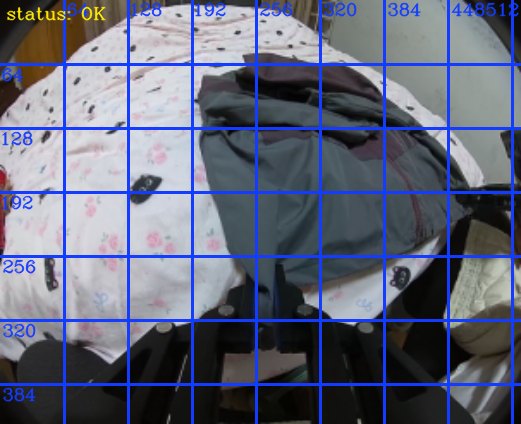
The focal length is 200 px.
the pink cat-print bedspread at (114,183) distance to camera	14.1 cm.
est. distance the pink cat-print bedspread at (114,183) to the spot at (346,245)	19.9 cm.
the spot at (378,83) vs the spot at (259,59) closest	The spot at (259,59).
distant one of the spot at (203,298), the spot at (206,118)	The spot at (206,118).
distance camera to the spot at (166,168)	15.1 cm.
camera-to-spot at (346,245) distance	13.5 cm.
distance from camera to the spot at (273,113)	16.2 cm.
